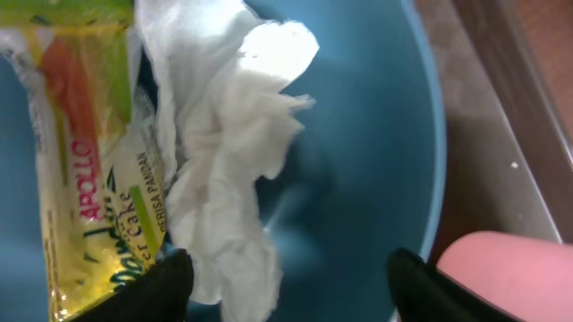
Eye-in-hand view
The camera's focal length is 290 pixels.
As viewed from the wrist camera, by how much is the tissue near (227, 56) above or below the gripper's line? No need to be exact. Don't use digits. six centimetres up
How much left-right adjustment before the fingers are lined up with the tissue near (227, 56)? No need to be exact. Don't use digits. two centimetres to the left
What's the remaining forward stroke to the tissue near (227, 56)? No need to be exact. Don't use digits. three centimetres
